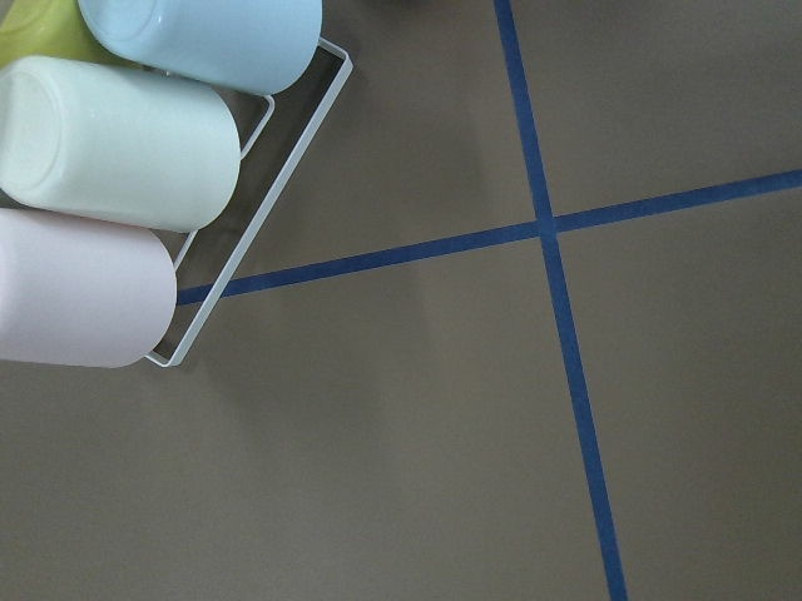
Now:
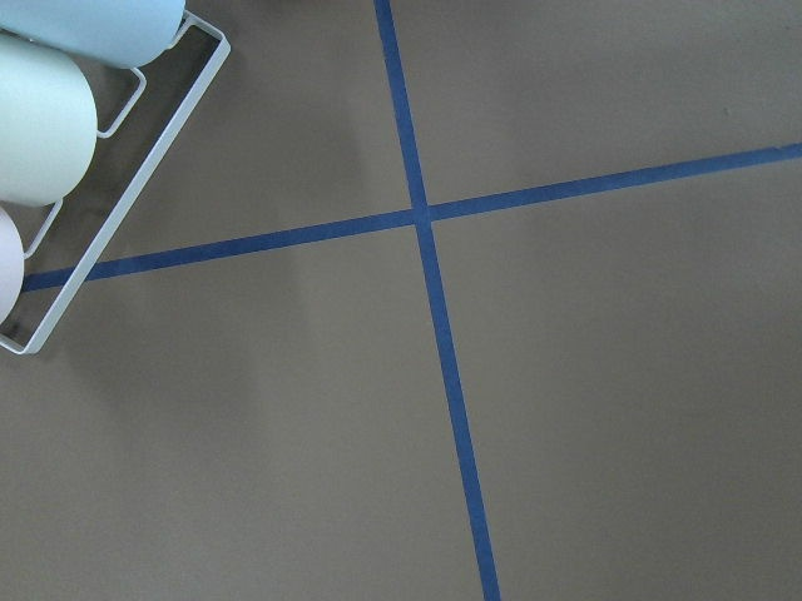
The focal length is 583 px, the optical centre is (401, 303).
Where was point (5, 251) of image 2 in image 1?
[161, 276]
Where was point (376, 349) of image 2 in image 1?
[500, 365]
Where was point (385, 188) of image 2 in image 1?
[508, 200]
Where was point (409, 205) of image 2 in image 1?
[533, 217]
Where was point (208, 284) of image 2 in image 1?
[334, 299]
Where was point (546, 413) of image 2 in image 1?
[683, 434]
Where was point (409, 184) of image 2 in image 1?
[532, 195]
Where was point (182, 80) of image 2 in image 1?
[307, 101]
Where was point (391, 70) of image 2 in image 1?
[513, 79]
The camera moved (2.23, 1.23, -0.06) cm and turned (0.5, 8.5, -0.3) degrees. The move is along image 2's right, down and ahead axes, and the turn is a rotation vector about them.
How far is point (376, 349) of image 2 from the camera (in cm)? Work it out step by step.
In image 1: (500, 365)
Lens distortion: small
With the camera's turn undone = (500, 365) rotated by (-0.5, -8.5, 0.3) degrees = (412, 370)
Disparity in x = 412 − 376 = 36 px
Pixels from centre = 412 − 401 = 11 px
Depth = (focal length × move right − pixels from centre × move ahead) / disparity = (583 × 2.23 − 11 × (-0.06)) / 36 = (1300.09 − (-0.66)) / 36 = 1300.75 / 36 = 36.1 cm
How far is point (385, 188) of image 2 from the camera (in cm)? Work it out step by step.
In image 1: (508, 200)
Lens distortion: small
With the camera's turn undone = (508, 200) rotated by (-0.5, -8.5, 0.3) degrees = (421, 207)
Disparity in x = 421 − 385 = 36 px
Pixels from centre = 421 − 401 = 20 px
Depth = (focal length × move right − pixels from centre × move ahead) / disparity = (583 × 2.23 − 20 × (-0.06)) / 36 = (1300.09 − (-1.2)) / 36 = 1301.29 / 36 = 36.1 cm
